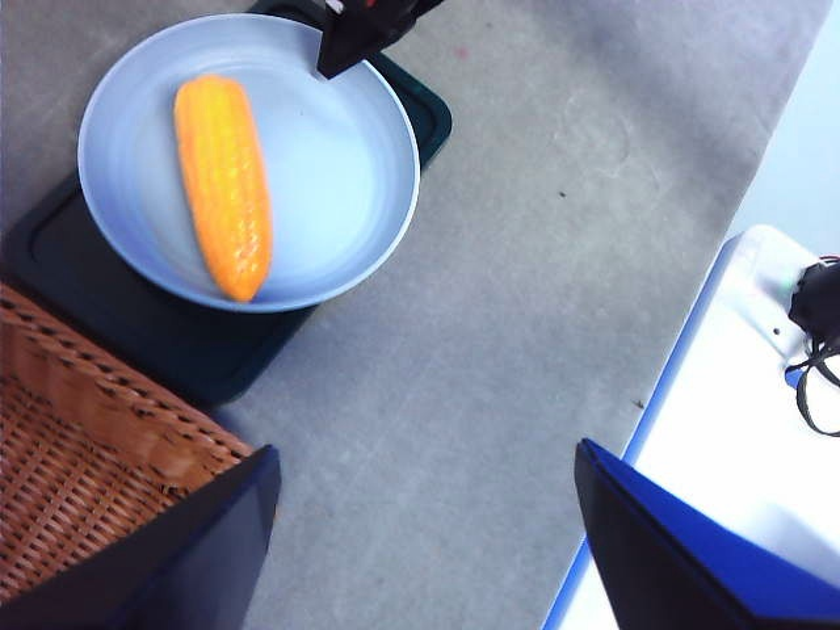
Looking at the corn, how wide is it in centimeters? 4.7 centimeters
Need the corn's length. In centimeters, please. 14.7 centimeters
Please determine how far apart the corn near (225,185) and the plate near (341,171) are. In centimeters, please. 8.7 centimeters
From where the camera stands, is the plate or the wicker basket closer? the wicker basket
